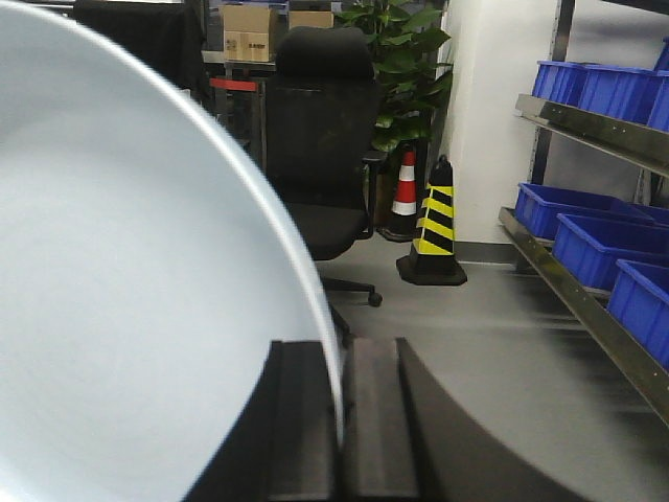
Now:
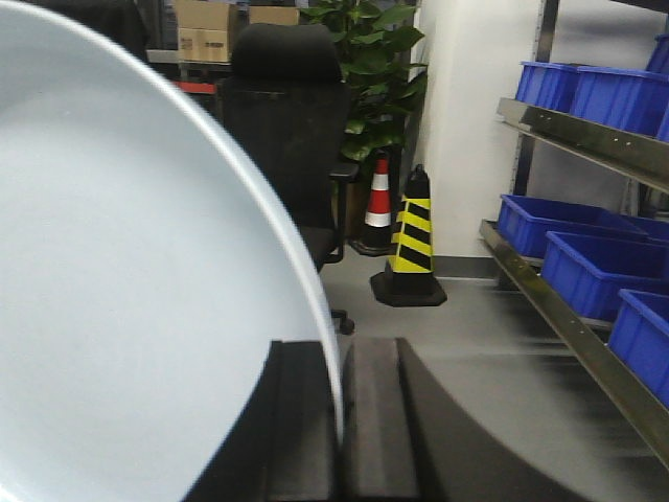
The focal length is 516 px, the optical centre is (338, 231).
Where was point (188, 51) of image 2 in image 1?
[233, 52]
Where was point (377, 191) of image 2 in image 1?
[404, 182]
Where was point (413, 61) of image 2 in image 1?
[439, 60]
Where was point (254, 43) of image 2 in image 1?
[296, 46]
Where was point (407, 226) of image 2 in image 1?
[431, 211]
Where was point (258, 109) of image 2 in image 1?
[299, 104]
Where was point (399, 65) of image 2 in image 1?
[426, 64]
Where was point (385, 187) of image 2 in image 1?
[411, 178]
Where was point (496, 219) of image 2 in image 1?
[514, 206]
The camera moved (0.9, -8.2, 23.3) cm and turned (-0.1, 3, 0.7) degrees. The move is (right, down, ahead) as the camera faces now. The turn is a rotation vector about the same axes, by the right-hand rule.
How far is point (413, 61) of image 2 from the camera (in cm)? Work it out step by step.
Match in image 1: (439, 60)
Lens distortion: small
Without the rotation = (439, 60) rotated by (0.1, -3, -0.7) degrees = (409, 59)
Parallax in x = 409 - 413 = -4 px, too small to triangulate
Depth ≈ 293.6 cm
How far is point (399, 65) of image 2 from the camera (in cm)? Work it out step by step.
Match in image 1: (426, 64)
Lens distortion: small
Without the rotation = (426, 64) rotated by (0.1, -3, -0.7) degrees = (396, 63)
Parallax in x = 396 - 399 = -3 px, too small to triangulate
Depth ≈ 263.6 cm
